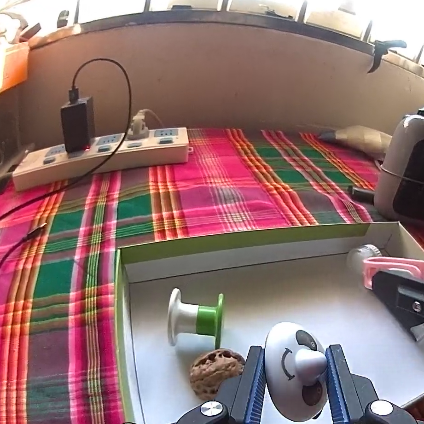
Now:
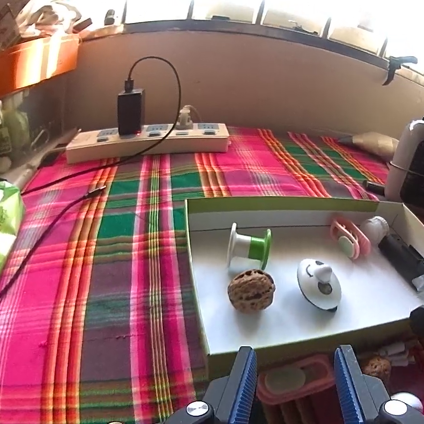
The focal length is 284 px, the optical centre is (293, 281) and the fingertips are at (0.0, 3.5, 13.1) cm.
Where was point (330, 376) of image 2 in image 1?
out of view
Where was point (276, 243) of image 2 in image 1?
[238, 293]
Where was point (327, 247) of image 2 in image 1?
[304, 289]
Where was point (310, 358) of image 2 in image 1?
out of view
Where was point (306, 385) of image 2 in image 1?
out of view
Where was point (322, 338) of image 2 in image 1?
out of view
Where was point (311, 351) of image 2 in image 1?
out of view
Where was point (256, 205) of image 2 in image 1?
[211, 244]
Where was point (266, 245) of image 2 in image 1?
[218, 315]
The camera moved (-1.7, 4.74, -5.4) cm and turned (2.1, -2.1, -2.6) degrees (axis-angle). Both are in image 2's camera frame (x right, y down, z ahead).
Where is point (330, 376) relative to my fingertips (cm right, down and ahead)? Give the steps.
Same point in image 1: out of view, so can't triangulate
Depth ≈ 15.6 cm
Right of the camera ≈ 2.1 cm
Down from the camera ≈ 5.4 cm
Offset = (right, down, depth) - fingertips = (2.1, 5.4, 15.6) - (0.0, 3.5, 13.1) = (2.1, 1.9, 2.5) cm
Would closing now pinch that exact spot? no
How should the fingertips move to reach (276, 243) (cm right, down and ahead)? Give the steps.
Same point in image 1: (238, 293)
Lens distortion: small
Corrected for the turn = (238, 293) rotated by (-2.1, 2.1, 2.6) degrees = (248, 301)
Parallax in y = 301 - 243 = 58 px
Pixels from centre = 301 - 281 = 20 px
Depth = (focal length · move down - pixels from centre · move ahead) / parallax = (284 · 4.74 - 20 · (-5.4)) / 58 = (1346.16 - (-108)) / 58 = 1454.16 / 58 = 25.1 cm
Right of the camera = (x - centre x) · depth / focal length = (276 - 293) · 25.1 / 284 = -1.5 cm
Down from the camera = (y - centre y) · depth / focal length = (243 - 281) · 25.1 / 284 = -3.4 cm
Offset = (right, down, depth) - fingertips = (-1.5, -3.4, 25.1) - (0.0, 3.5, 13.1) = (-1.5, -6.9, 12.0) cm
Would closing now pinch that exact spot? no
